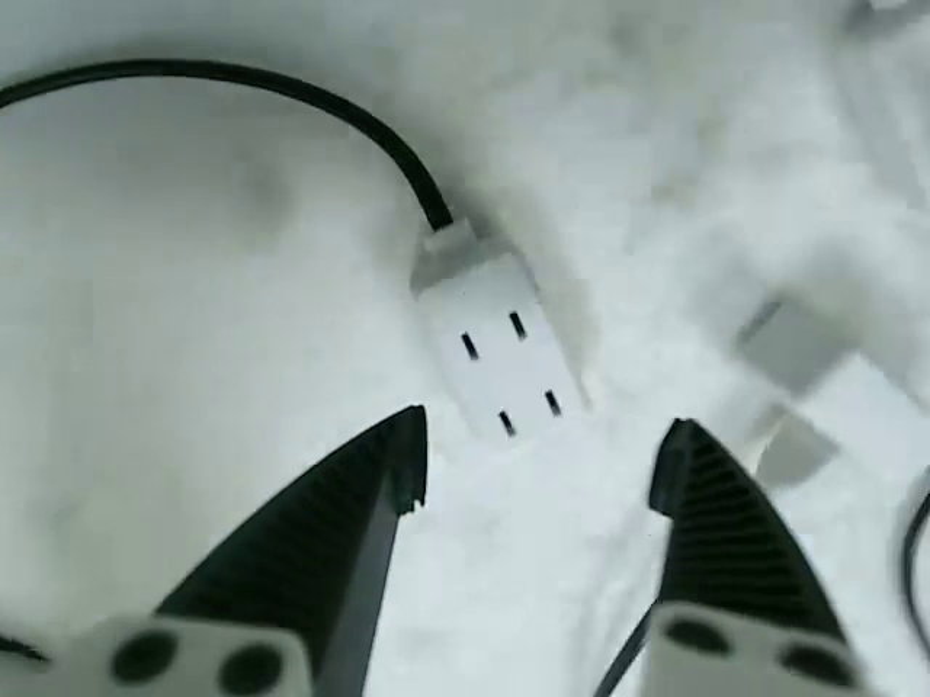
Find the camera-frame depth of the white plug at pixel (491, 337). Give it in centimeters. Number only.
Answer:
15.7
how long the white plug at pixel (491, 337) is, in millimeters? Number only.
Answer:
57
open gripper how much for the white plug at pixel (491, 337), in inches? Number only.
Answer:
1.1
